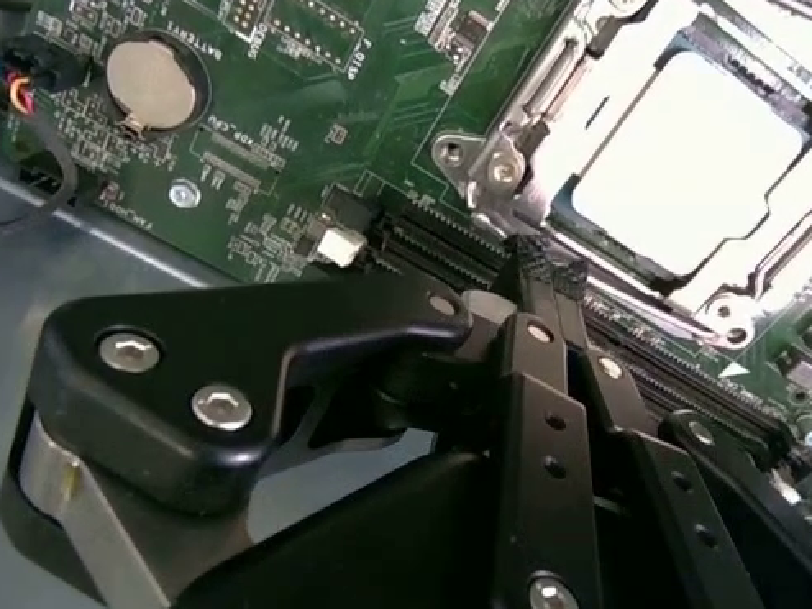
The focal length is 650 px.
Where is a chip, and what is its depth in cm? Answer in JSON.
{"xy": [696, 160], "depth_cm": 14.9}
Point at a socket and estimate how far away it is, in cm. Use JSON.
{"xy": [560, 206], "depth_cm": 15.9}
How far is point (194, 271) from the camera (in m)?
0.174
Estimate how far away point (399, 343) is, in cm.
10.3
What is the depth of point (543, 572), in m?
0.066
